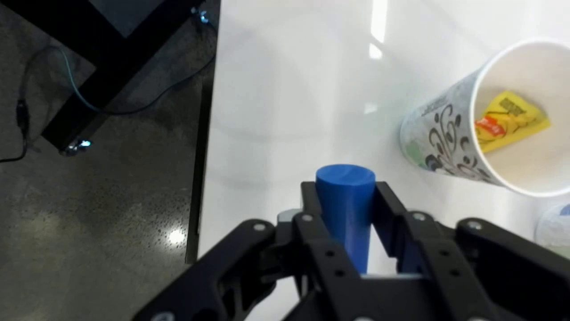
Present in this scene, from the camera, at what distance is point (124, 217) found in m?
1.081

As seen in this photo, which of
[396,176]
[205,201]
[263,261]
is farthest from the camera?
[396,176]

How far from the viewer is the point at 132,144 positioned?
42.49 inches

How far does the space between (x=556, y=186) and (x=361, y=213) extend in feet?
0.414

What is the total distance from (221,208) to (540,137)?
239 mm

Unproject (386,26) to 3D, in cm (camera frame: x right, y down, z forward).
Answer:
(8.8, -12.1, 28.9)

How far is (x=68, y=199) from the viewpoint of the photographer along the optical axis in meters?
1.059

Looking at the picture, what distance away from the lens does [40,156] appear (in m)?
1.045

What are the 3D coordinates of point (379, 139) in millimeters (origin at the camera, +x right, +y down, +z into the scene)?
(82, -21, 292)

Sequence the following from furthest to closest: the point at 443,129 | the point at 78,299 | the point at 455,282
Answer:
the point at 78,299
the point at 443,129
the point at 455,282

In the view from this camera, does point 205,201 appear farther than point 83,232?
No

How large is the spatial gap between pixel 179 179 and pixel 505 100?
1026mm

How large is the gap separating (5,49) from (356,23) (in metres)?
1.213

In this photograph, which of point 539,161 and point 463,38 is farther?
point 463,38

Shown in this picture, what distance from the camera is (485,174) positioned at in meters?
0.185

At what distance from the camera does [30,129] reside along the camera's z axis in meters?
1.037

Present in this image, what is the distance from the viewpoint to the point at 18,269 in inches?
41.09

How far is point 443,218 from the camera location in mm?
302

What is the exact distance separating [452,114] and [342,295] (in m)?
0.158

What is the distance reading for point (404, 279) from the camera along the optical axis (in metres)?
0.095

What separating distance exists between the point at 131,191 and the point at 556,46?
1.133 m

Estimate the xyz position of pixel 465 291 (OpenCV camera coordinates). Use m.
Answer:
(0.043, 0.031, 0.079)

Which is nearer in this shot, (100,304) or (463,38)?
(463,38)
